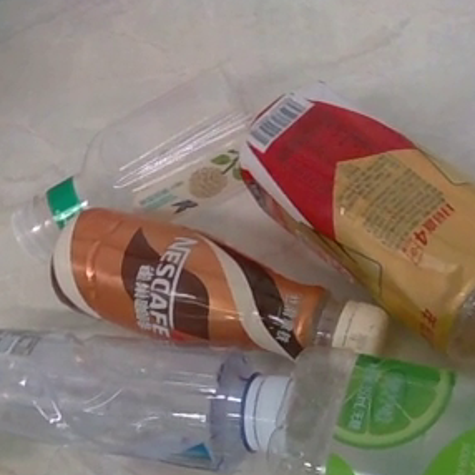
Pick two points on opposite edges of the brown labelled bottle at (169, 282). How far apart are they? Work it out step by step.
Real span ≈ 16.1 cm
Opposite edges: (57, 245), (377, 352)
Apparent span = √((377 - 57)² + (352 - 245)²) = 337 px
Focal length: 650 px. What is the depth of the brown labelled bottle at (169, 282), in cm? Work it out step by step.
Distance = focal length × real span / apparent span = 650 × 16.1 / 337 = 31.1 cm
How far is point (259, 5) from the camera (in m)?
0.483
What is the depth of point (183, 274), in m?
0.302
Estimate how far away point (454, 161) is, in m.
0.339
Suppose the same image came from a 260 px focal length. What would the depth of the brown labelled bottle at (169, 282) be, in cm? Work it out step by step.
Distance = focal length × real span / apparent span = 260 × 16.1 / 337 = 12.4 cm
